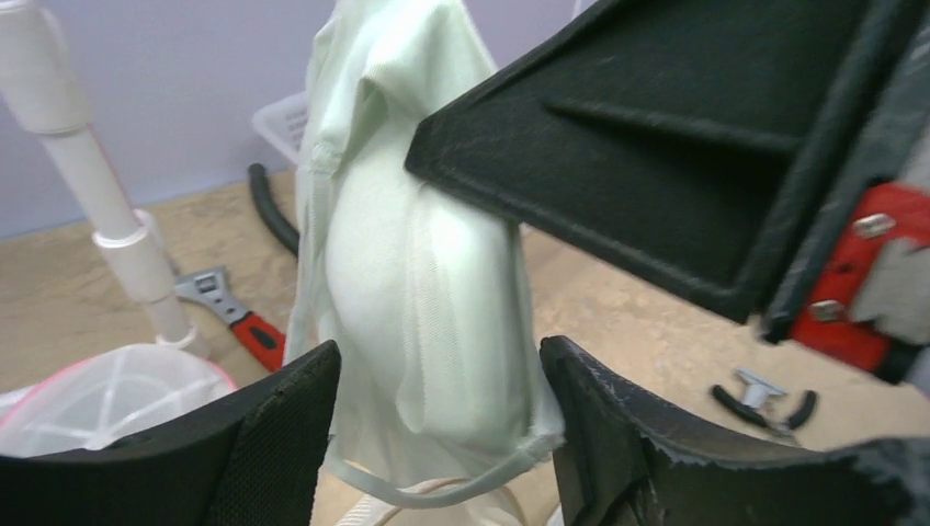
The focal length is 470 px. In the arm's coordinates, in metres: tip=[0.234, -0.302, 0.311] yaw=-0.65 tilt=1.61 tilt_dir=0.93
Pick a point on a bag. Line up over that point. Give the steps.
Bag: pixel (415, 284)
Spot straight below the gripper: (447, 347)
Offset right in the image ≈ -0.009 m
Offset up in the image ≈ -0.014 m, after correcting for the viewing angle (in raw pixels, the point is above the landing spot)
Image right, in the arm's axes = (cos(yaw), sin(yaw)) = (cos(-0.65), sin(-0.65)) = (0.796, -0.605)
Image up, in the arm's axes = (-sin(yaw), cos(yaw)) = (0.605, 0.796)
Move = offset right × image right + offset up × image up = -0.009 × (0.796, -0.605) + (-0.014) × (0.605, 0.796) = (-0.016, -0.006) m
New position = tip + move = (0.234, -0.302) + (-0.016, -0.006) = (0.218, -0.308) m
Distance to move = √((-0.016)² + (-0.006)²) = 0.017 m
Already lined up (within 0.02 m)? 0.017 < 0.02, so yes
